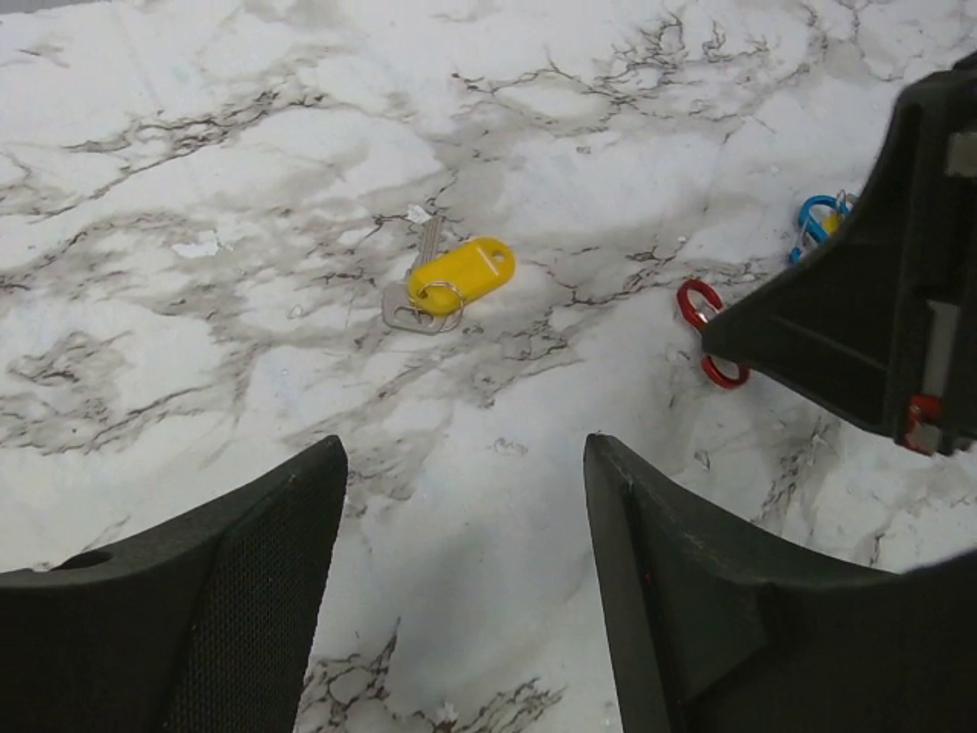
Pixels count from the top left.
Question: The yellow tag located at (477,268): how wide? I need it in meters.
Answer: 0.023

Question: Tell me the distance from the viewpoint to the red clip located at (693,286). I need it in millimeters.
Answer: 266

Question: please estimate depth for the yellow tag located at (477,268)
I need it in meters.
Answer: 0.241

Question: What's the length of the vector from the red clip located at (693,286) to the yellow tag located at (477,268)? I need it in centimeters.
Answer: 9.9

